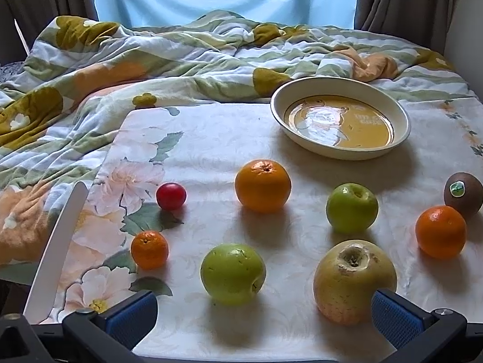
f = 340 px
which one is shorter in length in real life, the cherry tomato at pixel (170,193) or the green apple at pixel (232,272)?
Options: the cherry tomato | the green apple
the cherry tomato
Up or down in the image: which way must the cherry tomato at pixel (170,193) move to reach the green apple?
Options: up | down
down
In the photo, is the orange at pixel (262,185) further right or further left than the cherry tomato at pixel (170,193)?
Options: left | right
right
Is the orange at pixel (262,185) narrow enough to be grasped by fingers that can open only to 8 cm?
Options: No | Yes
Yes
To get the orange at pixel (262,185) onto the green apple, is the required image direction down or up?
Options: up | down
down
